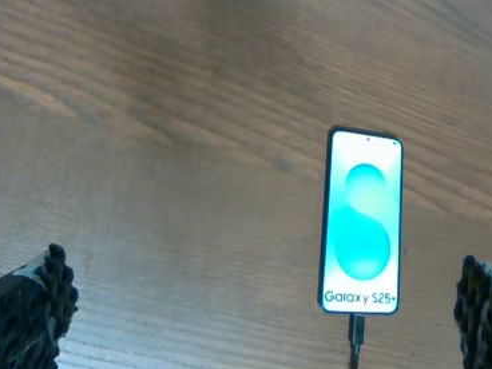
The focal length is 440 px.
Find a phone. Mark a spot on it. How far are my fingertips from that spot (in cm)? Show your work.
Where the fingertips would meet: at (264, 286), depth ≈ 9.5 cm
Phone: at (361, 227), depth ≈ 38.4 cm
Forward = object depth - fingertip depth = 38.4 - 9.5 = 28.9 cm
Right of the fingertips ≈ 8.3 cm
Down from the fingertips ≈ 5.0 cm
Total distance = √(forward² + right² + down²) = √(28.9² + 8.3² + 5.0²) = 30.5 cm
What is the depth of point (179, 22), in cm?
37.1
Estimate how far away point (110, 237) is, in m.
0.324
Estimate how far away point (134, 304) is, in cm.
32.1
